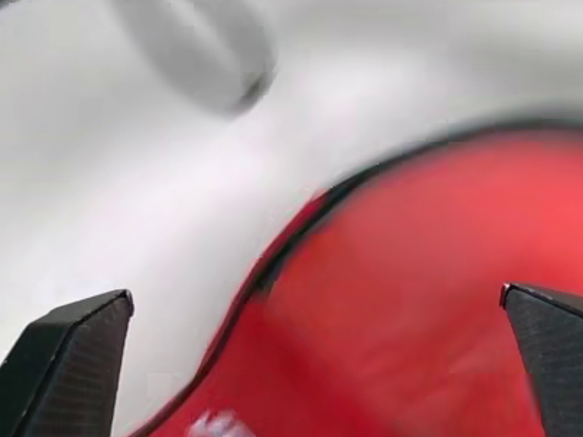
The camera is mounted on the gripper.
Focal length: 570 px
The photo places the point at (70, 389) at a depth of 0.070 metres.
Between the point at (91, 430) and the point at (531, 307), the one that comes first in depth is the point at (91, 430).
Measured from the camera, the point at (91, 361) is 0.080 metres away.
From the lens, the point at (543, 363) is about 0.094 metres away.
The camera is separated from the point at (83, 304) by 0.089 metres.
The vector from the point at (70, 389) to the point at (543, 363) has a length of 0.073 metres.
